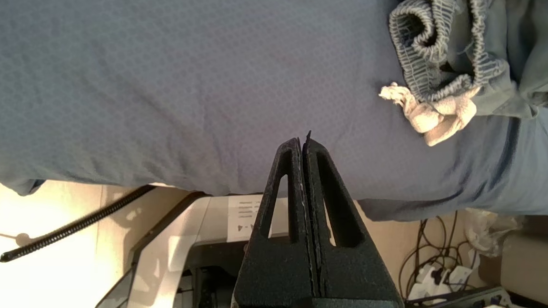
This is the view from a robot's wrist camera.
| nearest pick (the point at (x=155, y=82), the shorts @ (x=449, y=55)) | The point at (x=155, y=82). |
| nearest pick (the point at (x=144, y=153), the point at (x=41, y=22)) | The point at (x=41, y=22). |
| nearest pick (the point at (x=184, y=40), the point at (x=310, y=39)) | The point at (x=184, y=40). |
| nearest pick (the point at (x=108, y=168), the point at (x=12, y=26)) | The point at (x=12, y=26). |
